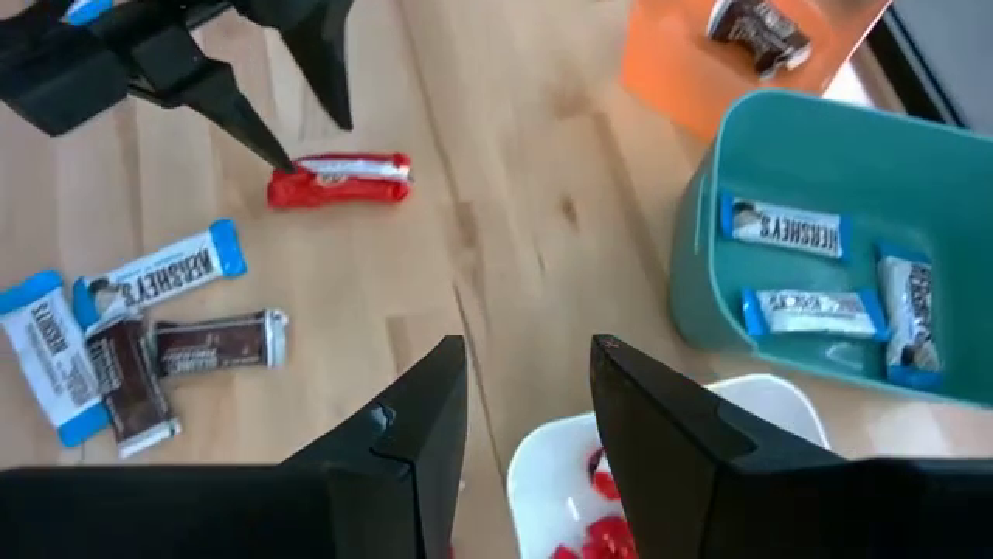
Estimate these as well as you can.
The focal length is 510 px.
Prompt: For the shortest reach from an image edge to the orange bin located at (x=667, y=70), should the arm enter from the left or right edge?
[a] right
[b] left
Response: [a] right

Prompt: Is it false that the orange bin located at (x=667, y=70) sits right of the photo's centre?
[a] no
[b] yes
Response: [a] no

